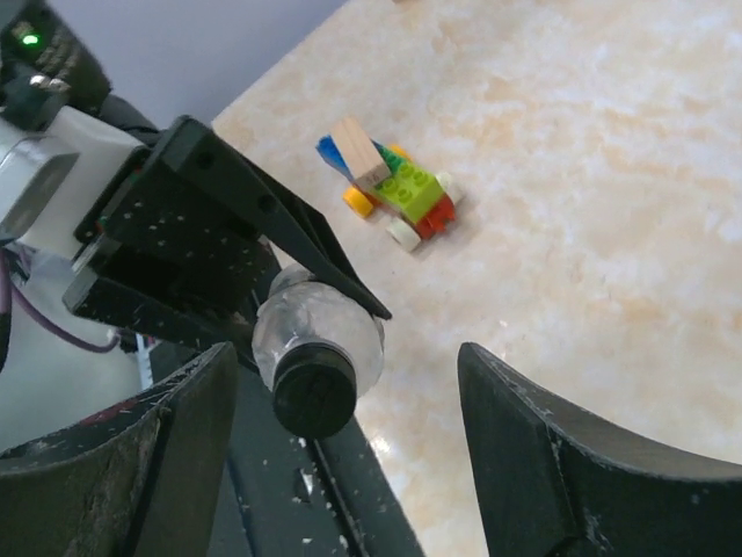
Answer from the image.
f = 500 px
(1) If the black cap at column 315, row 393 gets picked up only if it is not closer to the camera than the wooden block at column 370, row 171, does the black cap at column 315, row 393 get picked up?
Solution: no
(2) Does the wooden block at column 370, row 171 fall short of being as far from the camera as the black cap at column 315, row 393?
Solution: no
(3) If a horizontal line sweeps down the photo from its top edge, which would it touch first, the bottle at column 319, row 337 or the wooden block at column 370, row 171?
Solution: the wooden block
